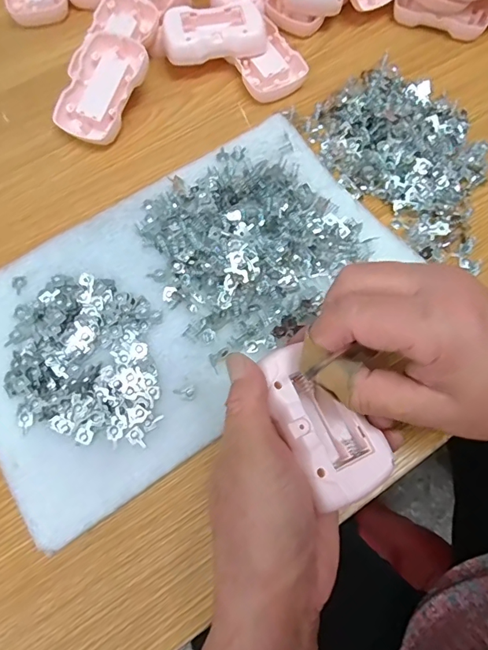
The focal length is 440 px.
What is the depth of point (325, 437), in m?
0.226
